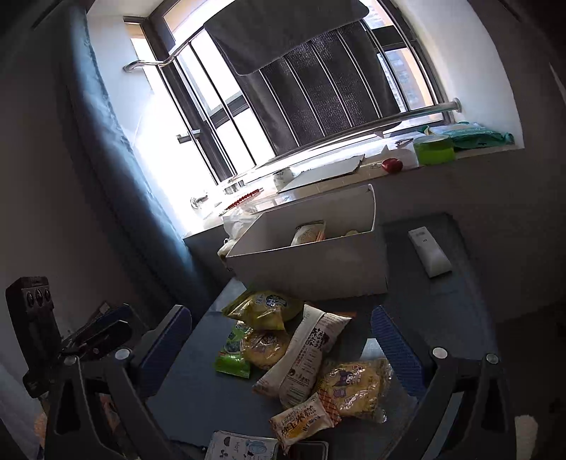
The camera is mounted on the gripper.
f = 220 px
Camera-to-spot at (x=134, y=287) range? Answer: Somewhere near 913 millimeters.
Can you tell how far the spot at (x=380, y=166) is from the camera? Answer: Approximately 491 millimeters.
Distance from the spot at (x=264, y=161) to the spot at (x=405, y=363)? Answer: About 1015 millimeters.
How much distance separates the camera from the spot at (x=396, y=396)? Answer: Around 172 millimeters.
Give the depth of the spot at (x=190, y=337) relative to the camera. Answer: 433 millimeters from the camera.
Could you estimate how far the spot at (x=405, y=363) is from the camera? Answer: It's roughly 65 millimeters from the lens.
